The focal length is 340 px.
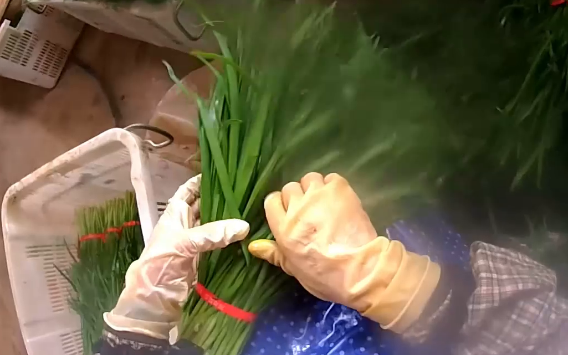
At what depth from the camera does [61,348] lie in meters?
0.589

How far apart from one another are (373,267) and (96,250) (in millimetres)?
742

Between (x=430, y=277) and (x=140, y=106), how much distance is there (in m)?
0.889

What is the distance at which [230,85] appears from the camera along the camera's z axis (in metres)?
0.322

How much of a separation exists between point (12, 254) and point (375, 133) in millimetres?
761

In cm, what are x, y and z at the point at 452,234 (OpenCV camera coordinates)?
(26.3, 8.4, 47.8)

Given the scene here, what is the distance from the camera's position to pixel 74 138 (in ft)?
3.168

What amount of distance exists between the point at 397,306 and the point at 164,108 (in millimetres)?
726

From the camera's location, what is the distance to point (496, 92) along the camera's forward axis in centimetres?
45.2

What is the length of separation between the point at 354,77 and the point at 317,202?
0.163m

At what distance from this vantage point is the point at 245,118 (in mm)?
319

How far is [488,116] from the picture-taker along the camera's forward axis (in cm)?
46.0

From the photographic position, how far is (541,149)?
0.418 meters

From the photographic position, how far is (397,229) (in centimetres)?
37.2

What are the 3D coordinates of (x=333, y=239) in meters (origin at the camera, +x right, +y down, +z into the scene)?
(0.040, 0.049, 0.264)

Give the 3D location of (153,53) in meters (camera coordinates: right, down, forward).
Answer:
(-0.382, -0.375, 0.908)

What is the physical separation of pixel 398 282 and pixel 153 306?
0.214 meters

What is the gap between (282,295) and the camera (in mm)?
373
